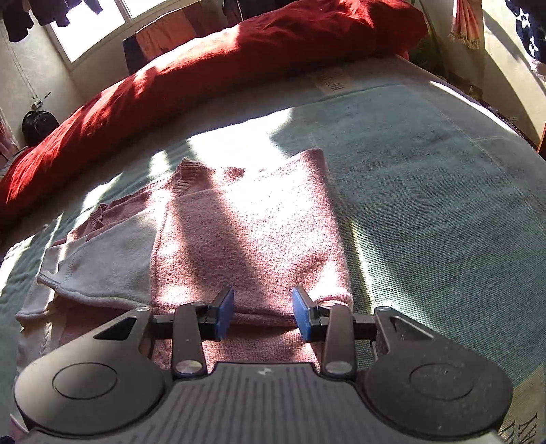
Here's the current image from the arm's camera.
> I'd like the distance from the camera to the spot at pixel 148,172. Measure in cm. Just the number.
37.9
> Is the spot at pixel 264,361 set back farther from the camera than the spot at pixel 259,67? Reply YES or NO.
NO
> Q: distance between the spot at pixel 283,393 and the spot at pixel 63,210, in cm? Just the number.
66.5
> Out of the spot at pixel 124,106 and the spot at pixel 240,143, which is closer in?
spot at pixel 240,143
